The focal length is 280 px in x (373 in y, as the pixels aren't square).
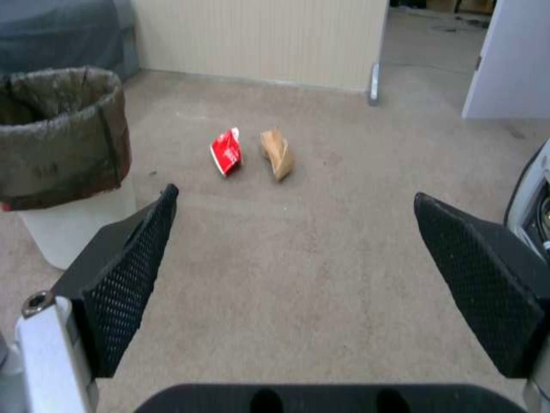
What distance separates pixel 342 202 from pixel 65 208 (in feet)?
2.10

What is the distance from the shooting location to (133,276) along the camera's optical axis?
88 mm

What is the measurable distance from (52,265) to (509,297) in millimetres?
767

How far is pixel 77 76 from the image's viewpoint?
0.62 m

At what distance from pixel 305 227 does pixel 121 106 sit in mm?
454

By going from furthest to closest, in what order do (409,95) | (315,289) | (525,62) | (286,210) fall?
(409,95), (525,62), (286,210), (315,289)

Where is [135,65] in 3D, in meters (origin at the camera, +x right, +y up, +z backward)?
(-0.738, 0.560, -1.472)

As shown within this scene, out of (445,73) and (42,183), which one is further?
(445,73)

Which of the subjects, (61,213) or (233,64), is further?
(233,64)

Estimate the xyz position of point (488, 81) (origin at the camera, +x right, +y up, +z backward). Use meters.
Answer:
(0.883, 0.393, -1.162)

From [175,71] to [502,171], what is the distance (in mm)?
1483

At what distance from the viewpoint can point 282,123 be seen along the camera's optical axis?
3.692 feet

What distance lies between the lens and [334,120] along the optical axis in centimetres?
115.9

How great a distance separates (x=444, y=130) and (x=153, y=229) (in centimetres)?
128.5

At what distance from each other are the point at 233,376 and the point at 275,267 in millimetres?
205

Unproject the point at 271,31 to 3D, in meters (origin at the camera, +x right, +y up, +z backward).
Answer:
(-0.023, 0.635, -1.349)

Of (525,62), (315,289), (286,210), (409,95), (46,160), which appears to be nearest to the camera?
(46,160)

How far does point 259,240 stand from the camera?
0.68 metres

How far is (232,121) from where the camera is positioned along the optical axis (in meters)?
1.12

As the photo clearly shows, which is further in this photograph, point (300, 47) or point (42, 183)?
point (300, 47)

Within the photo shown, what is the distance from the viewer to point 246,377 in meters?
0.46

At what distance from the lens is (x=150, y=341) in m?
0.50

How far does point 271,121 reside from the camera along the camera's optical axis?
1.13 meters
